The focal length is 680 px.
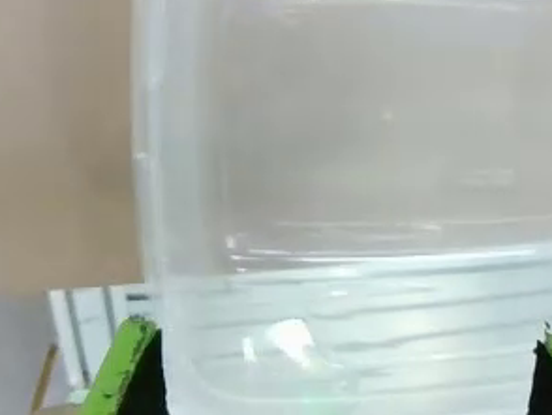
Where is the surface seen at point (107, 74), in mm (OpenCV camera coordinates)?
(-78, -61, 304)

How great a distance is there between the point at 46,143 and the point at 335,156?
0.459 ft

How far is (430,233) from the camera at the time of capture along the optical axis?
0.350 metres

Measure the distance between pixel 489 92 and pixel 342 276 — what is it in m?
0.121

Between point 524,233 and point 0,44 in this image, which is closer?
point 0,44

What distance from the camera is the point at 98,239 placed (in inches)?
13.17

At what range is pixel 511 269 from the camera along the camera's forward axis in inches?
14.41

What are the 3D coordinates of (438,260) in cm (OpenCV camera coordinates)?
(8.7, 2.9, 35.8)

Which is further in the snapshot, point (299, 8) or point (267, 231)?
point (267, 231)

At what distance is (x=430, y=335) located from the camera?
0.379 metres

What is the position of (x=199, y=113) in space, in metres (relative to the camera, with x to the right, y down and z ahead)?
(-0.036, -0.043, 0.314)

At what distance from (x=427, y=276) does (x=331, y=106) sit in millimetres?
111

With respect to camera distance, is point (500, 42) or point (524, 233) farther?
point (524, 233)

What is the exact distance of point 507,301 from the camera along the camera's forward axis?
376mm

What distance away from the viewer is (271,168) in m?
0.328

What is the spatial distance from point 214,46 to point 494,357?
247mm

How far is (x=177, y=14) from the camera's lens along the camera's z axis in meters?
0.294

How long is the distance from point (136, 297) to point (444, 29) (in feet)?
1.042

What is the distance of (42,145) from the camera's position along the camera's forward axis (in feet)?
1.028

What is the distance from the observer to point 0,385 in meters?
1.394

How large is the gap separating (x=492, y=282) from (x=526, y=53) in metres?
0.130
